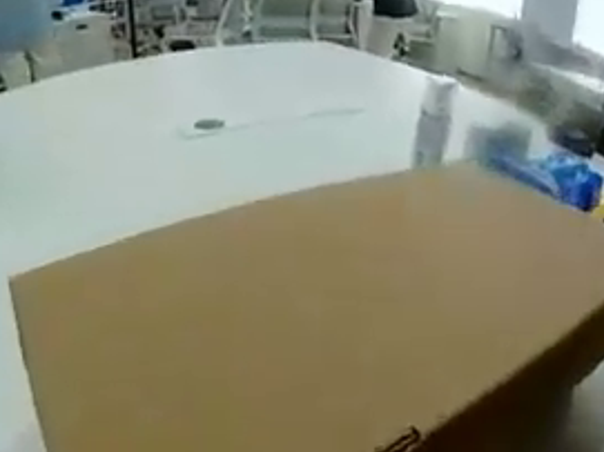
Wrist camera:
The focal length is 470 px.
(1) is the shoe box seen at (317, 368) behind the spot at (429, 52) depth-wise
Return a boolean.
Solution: False
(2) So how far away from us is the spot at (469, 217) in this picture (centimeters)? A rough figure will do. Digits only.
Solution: 22
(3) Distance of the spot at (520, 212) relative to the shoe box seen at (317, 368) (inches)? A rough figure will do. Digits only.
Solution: 7
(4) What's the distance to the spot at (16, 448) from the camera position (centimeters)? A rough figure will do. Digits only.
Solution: 19
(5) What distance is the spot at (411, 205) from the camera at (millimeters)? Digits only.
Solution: 228
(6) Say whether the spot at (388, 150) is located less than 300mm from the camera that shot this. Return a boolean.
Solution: False
